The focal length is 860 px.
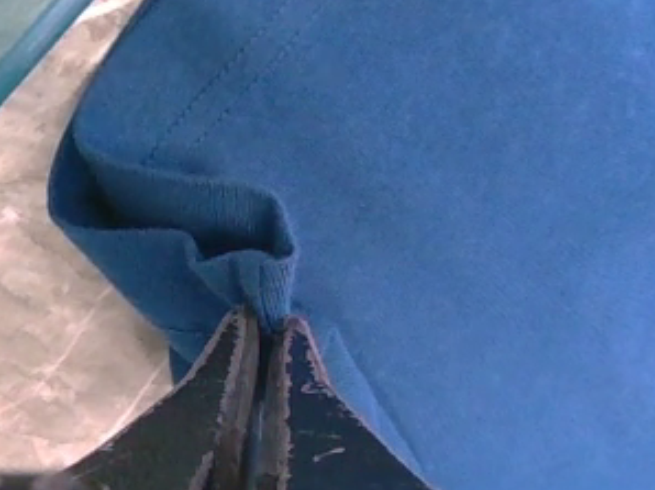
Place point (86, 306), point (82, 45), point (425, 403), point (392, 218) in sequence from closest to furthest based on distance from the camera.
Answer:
1. point (82, 45)
2. point (86, 306)
3. point (392, 218)
4. point (425, 403)

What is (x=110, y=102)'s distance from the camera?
0.565 feet

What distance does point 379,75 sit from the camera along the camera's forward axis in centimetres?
19.5

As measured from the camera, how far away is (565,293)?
0.25 m

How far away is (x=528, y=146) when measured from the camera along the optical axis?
22.1 centimetres

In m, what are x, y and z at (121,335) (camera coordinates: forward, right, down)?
(0.198, -0.048, 0.021)

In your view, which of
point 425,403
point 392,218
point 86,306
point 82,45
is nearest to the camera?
point 82,45

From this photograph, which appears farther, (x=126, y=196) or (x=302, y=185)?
(x=302, y=185)

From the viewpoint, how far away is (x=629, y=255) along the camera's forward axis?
253 mm

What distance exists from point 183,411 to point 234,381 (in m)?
0.01

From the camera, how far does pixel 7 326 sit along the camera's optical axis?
0.18 meters

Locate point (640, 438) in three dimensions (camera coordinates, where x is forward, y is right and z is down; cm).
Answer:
(29.3, 10.5, 6.5)

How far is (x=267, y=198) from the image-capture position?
175 millimetres

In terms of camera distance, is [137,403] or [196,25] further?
[137,403]

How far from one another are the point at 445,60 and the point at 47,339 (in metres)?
0.11

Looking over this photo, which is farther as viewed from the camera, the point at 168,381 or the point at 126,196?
the point at 168,381

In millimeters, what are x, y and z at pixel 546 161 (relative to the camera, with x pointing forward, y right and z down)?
(225, 57, -22)

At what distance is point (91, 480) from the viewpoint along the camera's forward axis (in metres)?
0.08

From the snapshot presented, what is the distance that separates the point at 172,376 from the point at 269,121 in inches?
2.62

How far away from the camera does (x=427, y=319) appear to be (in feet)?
0.76

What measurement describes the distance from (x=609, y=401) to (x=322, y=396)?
19.8 centimetres

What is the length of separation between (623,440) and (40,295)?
19.9 centimetres

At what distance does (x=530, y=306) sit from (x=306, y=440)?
0.17 metres
